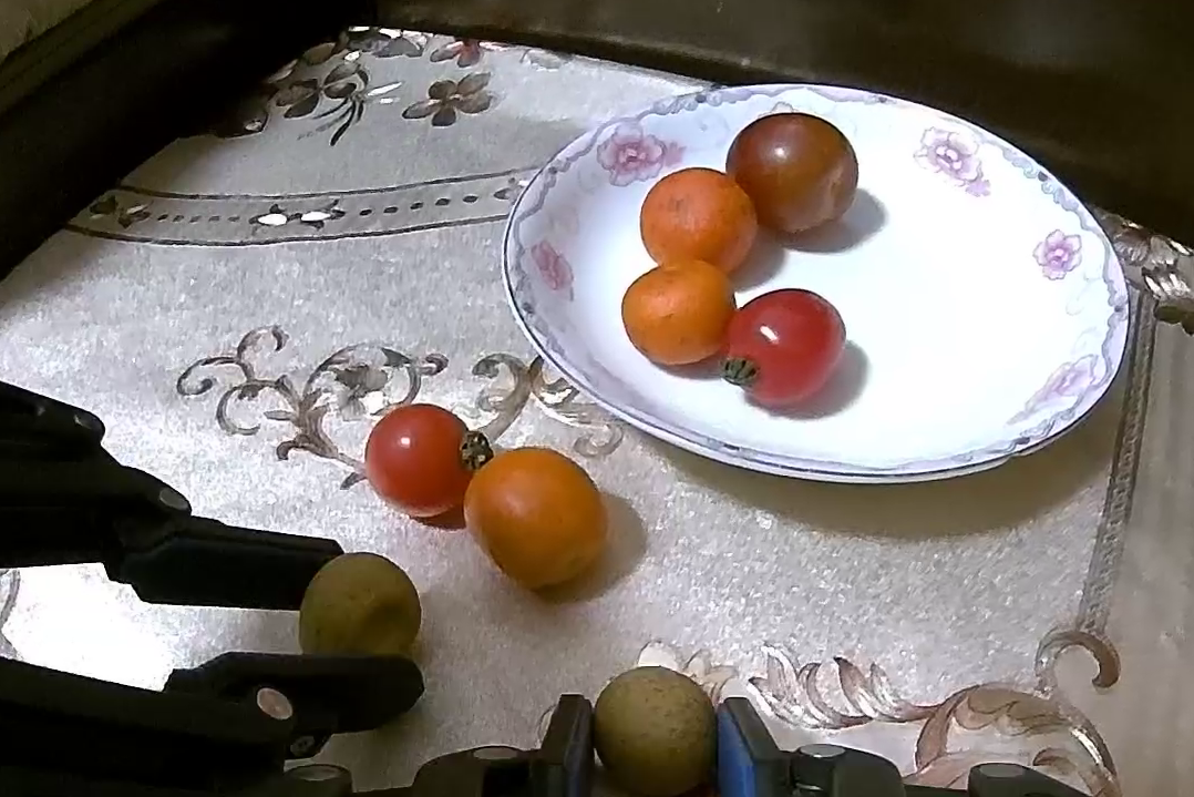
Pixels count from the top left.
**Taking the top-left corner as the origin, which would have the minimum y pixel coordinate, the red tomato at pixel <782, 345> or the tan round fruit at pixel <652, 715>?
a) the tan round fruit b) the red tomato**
b

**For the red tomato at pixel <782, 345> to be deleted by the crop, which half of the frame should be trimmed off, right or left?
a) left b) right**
b

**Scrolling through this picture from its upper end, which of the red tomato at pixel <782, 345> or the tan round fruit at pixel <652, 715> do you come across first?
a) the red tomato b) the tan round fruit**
a

